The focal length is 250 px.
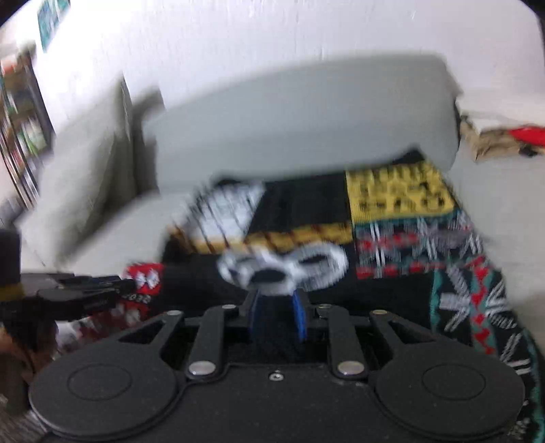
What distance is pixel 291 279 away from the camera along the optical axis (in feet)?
0.868

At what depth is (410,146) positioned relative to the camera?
15.89 inches

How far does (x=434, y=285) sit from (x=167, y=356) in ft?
0.648

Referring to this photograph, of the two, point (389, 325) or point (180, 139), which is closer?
point (389, 325)

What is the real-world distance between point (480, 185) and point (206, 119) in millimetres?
604

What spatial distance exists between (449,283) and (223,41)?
0.749m

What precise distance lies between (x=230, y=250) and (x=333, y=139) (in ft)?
0.976

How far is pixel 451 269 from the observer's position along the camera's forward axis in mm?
179

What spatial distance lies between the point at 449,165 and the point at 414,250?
257 mm

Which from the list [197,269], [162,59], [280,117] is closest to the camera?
[197,269]

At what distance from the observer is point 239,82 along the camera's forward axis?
517 millimetres

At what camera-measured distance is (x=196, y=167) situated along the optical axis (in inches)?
24.84

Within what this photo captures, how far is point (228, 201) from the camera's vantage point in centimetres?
45.0

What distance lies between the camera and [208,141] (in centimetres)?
59.2

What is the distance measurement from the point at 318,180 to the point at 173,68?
651 mm

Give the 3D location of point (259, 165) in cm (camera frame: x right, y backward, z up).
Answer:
(-4.2, -55.0, 15.8)

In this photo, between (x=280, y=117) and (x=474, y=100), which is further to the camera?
(x=280, y=117)

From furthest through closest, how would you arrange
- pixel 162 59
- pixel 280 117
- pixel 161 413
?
1. pixel 162 59
2. pixel 280 117
3. pixel 161 413

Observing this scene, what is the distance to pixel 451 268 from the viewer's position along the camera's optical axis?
179 mm

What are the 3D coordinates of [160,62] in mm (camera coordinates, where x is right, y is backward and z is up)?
(-394, -636, 582)

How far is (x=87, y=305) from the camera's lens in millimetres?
187

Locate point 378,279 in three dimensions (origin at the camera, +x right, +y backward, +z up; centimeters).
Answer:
(8.6, -20.4, -3.7)

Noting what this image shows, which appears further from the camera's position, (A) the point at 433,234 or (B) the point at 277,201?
(B) the point at 277,201
